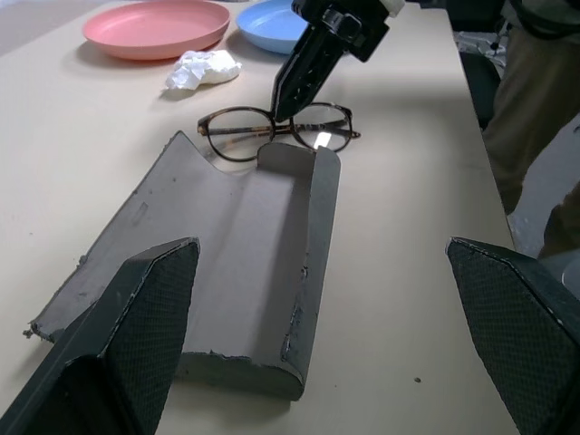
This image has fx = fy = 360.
How far into the scene is pixel (173, 119), counting from the camera, in cm? Number only.
=> 34.4
How far into the scene is the white crumpled wad located at (204, 68), counting from the camera, in cm? Number only.
=> 36.9
How far into the scene is pixel (510, 53), counting from the camera, in cm? Number only.
=> 79.2
How far into the scene is pixel (180, 90), counting from the camera, in cm? Number only.
=> 38.9
How far into the scene is pixel (462, 93), counting from the camera, in cm? Number only.
=> 35.3
How far into the scene is pixel (237, 158), counting from the camera, in cm? Number only.
=> 29.1
